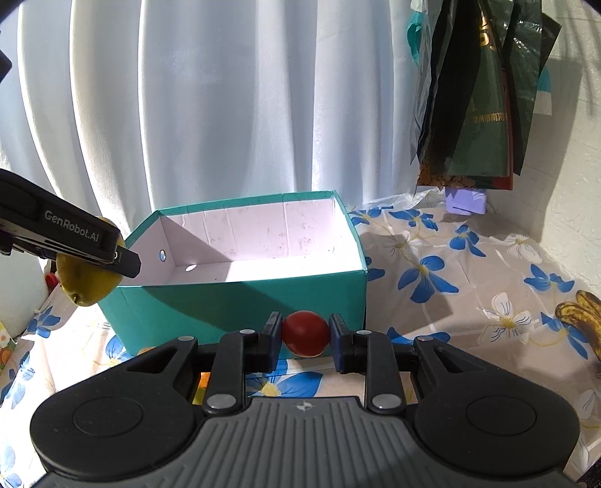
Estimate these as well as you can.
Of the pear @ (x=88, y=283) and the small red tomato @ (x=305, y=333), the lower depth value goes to the small red tomato.
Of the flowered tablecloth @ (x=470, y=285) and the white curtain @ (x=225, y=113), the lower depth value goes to the flowered tablecloth.
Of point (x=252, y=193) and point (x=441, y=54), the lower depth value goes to point (x=441, y=54).
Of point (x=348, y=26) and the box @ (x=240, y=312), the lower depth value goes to the box @ (x=240, y=312).
